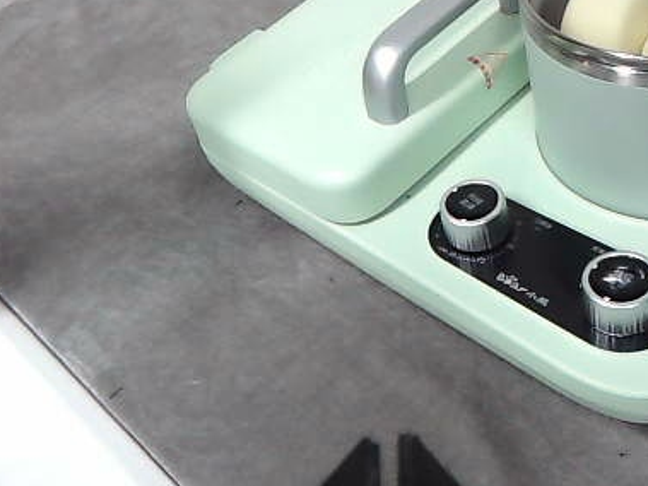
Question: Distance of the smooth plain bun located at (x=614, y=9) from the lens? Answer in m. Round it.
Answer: Maybe 0.37 meters.

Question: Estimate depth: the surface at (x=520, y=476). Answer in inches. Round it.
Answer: Somewhere near 14 inches.

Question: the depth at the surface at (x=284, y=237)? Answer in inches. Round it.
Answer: Close to 20 inches.

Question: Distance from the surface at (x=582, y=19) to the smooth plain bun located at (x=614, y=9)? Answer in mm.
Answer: That's roughly 16 millimeters.

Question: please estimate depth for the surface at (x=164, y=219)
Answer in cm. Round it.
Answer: Estimated at 55 centimeters.

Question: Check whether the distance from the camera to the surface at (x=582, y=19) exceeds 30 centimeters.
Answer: yes

